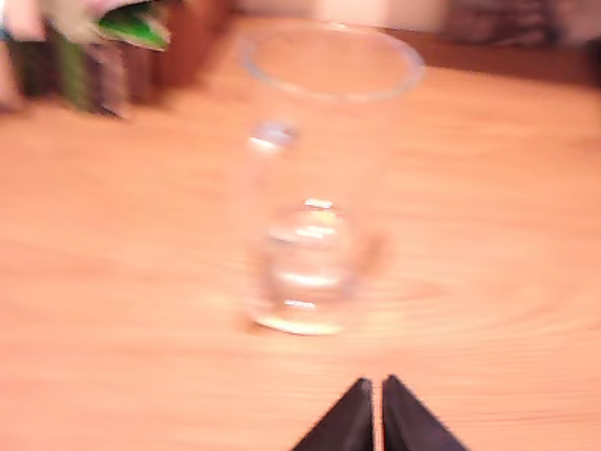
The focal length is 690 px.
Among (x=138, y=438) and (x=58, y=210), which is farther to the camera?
(x=58, y=210)

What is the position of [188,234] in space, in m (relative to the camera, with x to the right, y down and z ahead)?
(-0.054, 0.005, 0.339)

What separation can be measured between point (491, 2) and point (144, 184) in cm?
33.5

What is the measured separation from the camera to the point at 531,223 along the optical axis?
14.47 inches

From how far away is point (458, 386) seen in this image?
10.73 inches

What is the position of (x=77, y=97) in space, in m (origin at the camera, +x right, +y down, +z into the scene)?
(-0.126, -0.073, 0.412)

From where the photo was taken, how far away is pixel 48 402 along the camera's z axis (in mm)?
255

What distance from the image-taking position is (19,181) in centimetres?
36.4

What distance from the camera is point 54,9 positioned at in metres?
0.41

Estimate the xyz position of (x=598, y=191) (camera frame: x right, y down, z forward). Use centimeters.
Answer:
(17.6, -2.0, 39.7)

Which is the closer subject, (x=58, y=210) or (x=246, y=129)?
(x=58, y=210)

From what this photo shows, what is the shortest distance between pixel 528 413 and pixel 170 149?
0.24 m

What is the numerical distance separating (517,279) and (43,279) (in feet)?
0.71

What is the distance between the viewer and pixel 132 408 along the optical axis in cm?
25.5

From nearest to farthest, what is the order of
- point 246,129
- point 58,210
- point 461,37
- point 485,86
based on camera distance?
point 58,210 < point 246,129 < point 485,86 < point 461,37

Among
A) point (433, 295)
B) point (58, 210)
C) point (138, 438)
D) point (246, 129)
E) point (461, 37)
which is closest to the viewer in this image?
point (138, 438)

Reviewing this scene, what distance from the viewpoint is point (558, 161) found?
0.42 metres

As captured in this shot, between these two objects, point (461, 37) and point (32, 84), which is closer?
point (32, 84)

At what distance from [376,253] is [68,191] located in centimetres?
15.8

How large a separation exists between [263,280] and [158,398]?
0.252 feet

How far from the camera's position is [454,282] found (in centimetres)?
32.4

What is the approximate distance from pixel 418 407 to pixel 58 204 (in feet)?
0.91

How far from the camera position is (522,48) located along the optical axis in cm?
56.5
